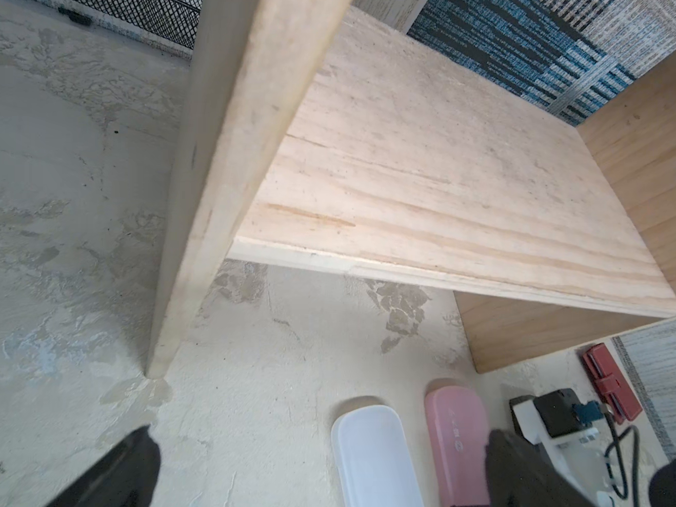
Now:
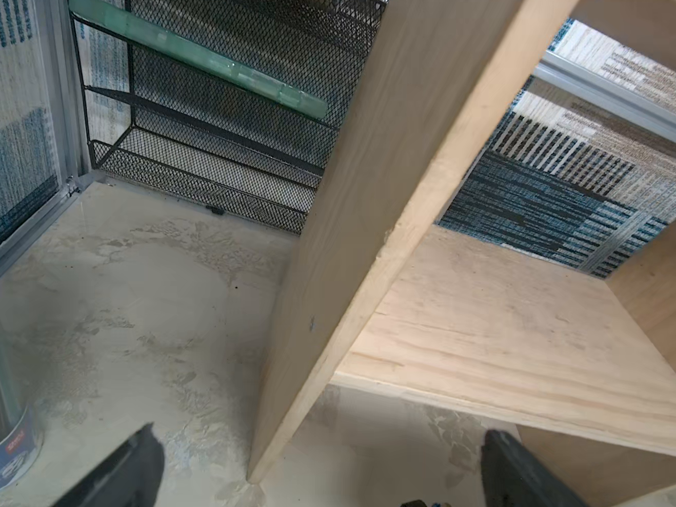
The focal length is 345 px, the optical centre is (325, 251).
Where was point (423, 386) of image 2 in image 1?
[384, 254]
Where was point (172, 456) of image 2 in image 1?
[29, 360]
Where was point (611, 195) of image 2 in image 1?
[587, 31]
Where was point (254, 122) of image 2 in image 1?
out of view
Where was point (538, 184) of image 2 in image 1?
[514, 9]
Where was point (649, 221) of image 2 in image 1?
[613, 69]
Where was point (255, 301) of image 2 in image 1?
[146, 152]
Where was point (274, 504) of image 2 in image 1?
[184, 397]
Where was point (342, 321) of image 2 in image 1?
[229, 118]
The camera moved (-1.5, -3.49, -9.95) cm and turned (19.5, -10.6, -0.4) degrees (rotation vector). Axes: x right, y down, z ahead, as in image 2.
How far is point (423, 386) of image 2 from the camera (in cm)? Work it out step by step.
Match in image 1: (384, 254)
Lens distortion: small, but non-square pixels can throw off triangulation
Depth ≈ 23.2 cm
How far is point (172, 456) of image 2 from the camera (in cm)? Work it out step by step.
Match in image 1: (29, 360)
Lens distortion: small, but non-square pixels can throw off triangulation
Depth ≈ 34.1 cm
